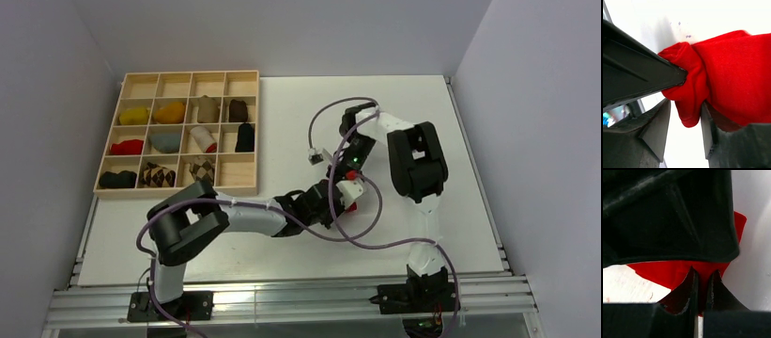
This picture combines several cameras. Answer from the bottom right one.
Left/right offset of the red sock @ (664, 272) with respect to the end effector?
Left: 3.9 centimeters.
